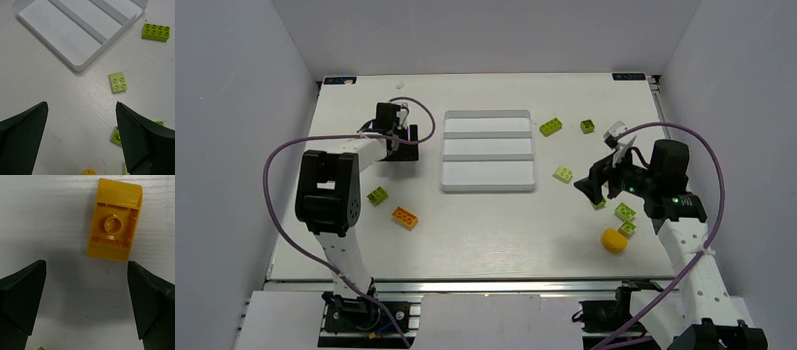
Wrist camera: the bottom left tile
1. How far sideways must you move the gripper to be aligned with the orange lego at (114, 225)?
right 0.9 inches
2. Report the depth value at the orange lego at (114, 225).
5.2 inches
